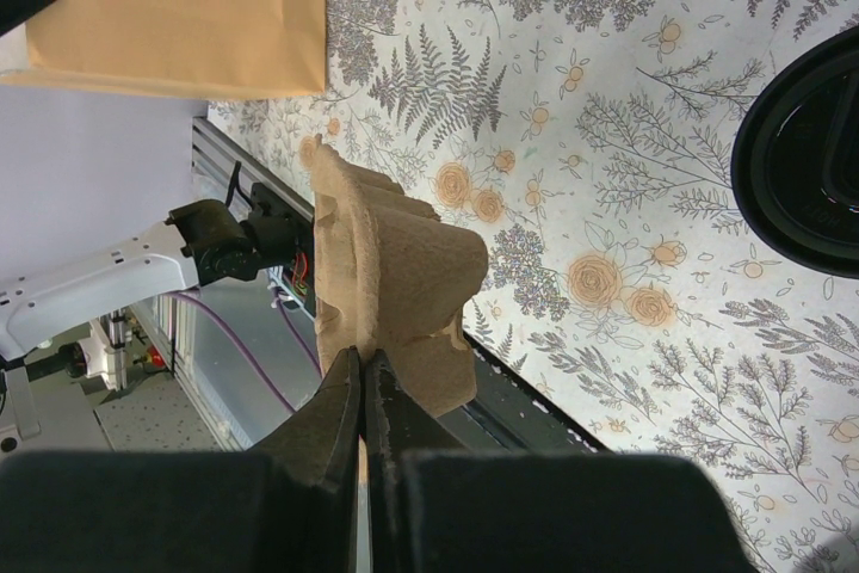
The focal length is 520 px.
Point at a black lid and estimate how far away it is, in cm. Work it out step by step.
Position in the image: (813, 156)
Edges: (799, 57), (799, 264)
Size in pixels = 264 − 57 = 207 px
Real size ≈ 7.6 cm
Distance = focal length × real size / size in pixels = 520 × 7.6 / 207 = 19.1 cm
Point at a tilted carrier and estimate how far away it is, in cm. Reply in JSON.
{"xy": [394, 275], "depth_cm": 14.2}
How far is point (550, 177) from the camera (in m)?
0.39
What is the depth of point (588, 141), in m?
0.36
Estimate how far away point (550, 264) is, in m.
0.40
